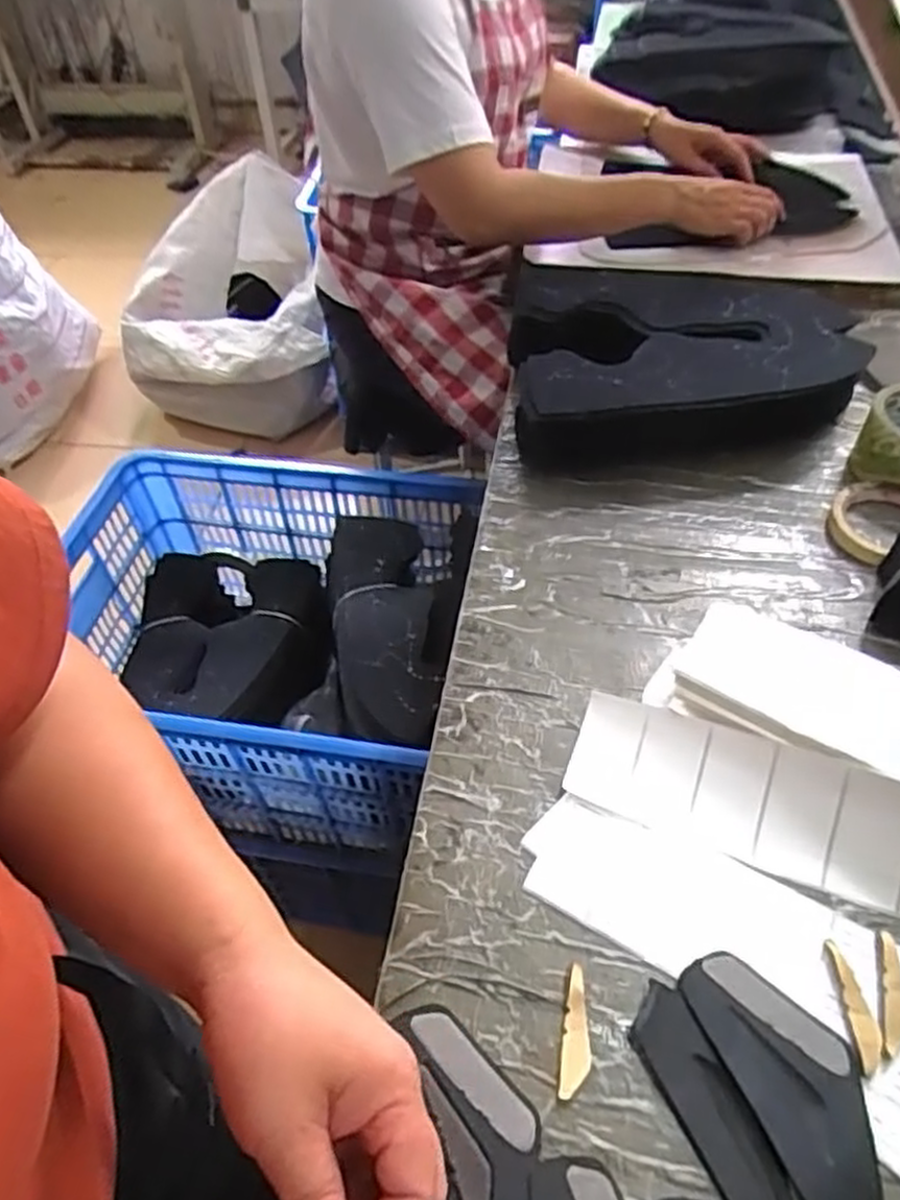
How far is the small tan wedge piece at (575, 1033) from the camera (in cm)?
43.8
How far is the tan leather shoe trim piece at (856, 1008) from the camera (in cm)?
43.6
